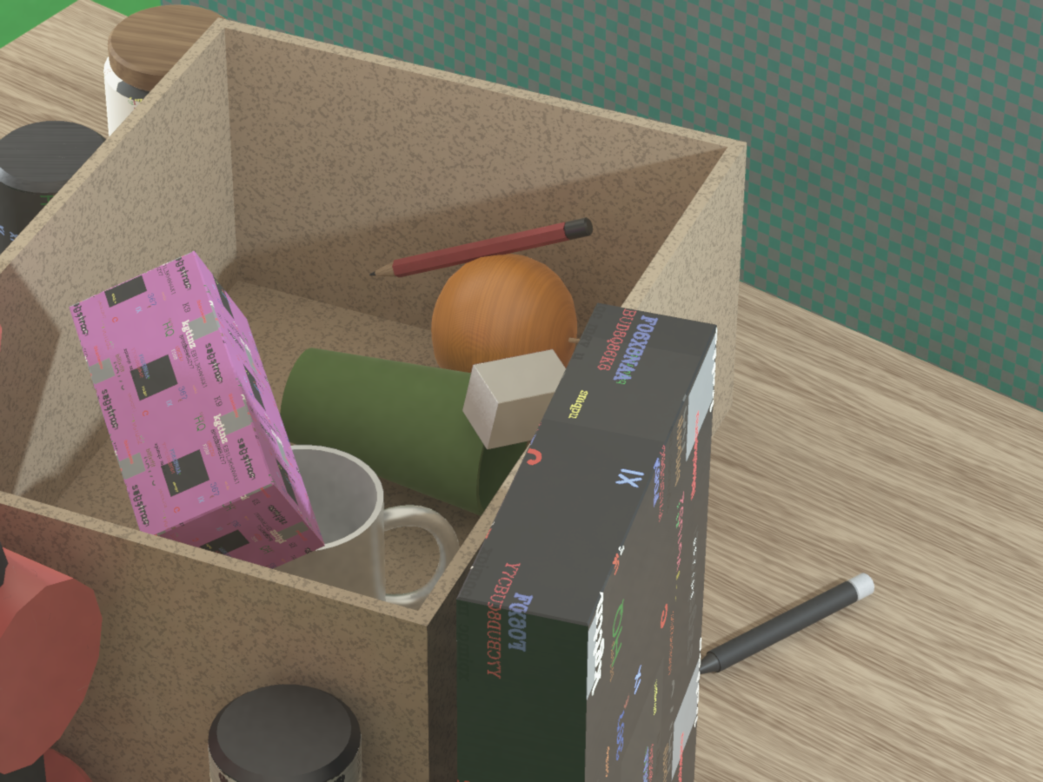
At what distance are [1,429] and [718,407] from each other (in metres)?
0.384

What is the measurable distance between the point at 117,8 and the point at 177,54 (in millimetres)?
1746

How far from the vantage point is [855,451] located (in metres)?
1.876

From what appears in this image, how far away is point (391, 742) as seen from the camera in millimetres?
1563

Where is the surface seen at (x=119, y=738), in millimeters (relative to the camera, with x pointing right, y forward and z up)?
(-186, 1635, -160)

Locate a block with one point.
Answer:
(511, 396)

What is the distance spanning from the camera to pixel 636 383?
1446 mm

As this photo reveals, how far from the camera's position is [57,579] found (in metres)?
1.511

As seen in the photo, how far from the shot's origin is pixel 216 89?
1.896 metres

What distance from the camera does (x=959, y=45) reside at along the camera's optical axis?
192.1cm

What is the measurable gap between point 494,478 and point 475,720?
45.7 centimetres

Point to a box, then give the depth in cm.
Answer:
(195, 416), 161.2 cm

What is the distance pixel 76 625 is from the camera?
5.029 ft

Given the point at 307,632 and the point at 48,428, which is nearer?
the point at 307,632

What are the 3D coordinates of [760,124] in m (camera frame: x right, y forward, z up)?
(0.137, 2.041, 0.153)

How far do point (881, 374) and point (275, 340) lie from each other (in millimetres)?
332

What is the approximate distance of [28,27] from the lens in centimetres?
367.5

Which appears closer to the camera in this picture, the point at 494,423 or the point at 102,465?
the point at 494,423
